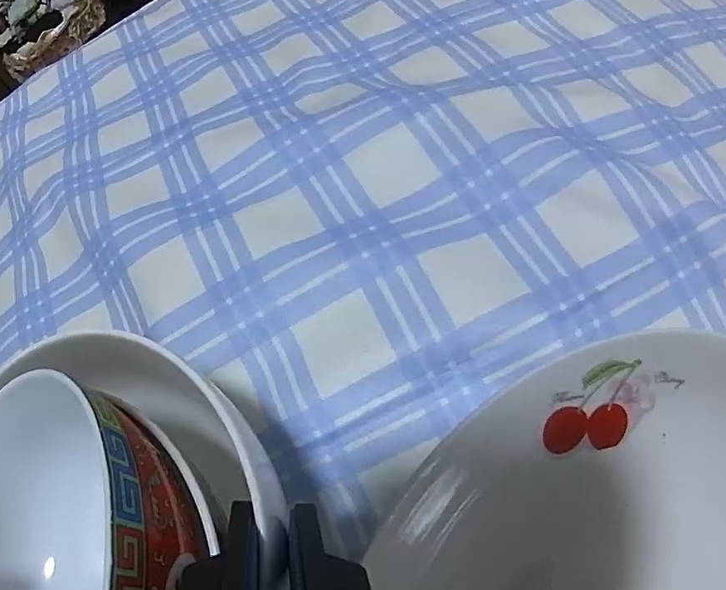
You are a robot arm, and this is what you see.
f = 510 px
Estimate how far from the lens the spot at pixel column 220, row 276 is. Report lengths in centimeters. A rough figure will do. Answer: I'd say 19 centimetres.
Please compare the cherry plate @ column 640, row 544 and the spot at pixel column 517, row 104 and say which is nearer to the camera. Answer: The cherry plate @ column 640, row 544 is closer to the camera.
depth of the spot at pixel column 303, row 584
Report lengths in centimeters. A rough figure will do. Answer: Depth: 8 centimetres.
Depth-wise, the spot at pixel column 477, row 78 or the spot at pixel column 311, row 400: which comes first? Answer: The spot at pixel column 311, row 400 is in front.
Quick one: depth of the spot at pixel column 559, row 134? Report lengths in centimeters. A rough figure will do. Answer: Depth: 19 centimetres.
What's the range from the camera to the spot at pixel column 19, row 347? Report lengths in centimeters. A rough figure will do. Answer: Estimated at 20 centimetres.
